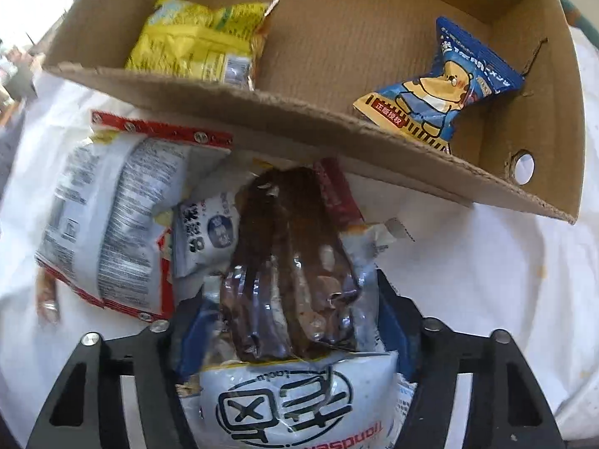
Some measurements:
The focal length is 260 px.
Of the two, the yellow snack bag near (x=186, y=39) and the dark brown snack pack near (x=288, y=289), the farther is the yellow snack bag.
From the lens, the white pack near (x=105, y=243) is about 3 in away.
